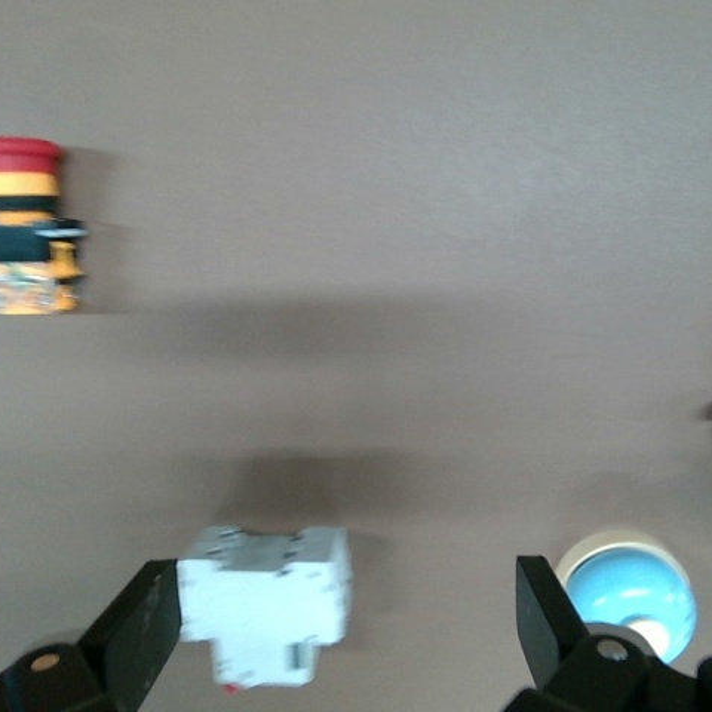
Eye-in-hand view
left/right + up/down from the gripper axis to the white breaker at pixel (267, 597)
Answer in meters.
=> 0.043 to the left and 0.064 down
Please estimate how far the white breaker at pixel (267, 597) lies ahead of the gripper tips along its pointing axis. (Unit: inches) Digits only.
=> 3.9
